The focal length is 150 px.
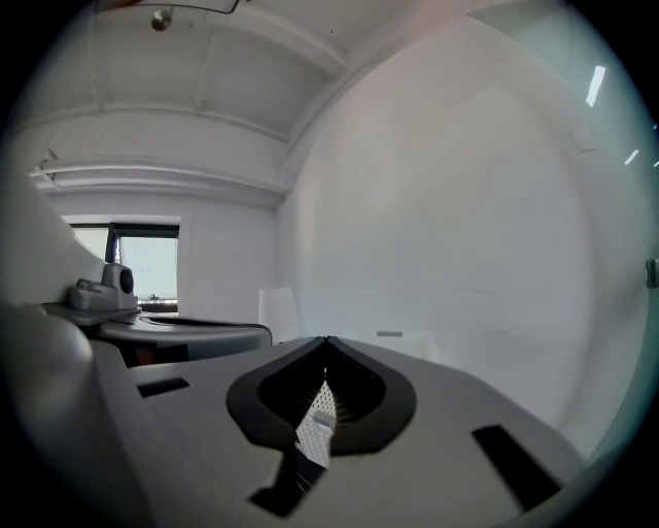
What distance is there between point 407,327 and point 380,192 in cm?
62.8

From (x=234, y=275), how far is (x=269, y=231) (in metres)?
0.642

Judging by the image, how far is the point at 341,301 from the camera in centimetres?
90.5

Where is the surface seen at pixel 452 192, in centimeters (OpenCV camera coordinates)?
(44.6, -25.7, 45.4)

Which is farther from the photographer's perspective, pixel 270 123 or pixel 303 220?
pixel 270 123

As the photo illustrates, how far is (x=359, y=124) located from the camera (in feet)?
2.529

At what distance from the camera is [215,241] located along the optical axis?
1.372 meters

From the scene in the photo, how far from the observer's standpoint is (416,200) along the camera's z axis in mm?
565

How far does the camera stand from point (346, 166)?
2.857ft

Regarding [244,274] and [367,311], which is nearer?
[367,311]

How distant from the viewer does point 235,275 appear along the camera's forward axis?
4.806 feet

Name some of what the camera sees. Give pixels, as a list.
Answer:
- basket [317, 419]

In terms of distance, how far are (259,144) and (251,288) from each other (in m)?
1.847

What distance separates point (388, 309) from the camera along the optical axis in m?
0.664

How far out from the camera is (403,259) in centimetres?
61.7

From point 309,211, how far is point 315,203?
0.094m

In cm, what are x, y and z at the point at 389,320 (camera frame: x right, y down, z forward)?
(26.9, 26.0, 65.6)

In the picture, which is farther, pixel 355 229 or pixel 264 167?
pixel 264 167
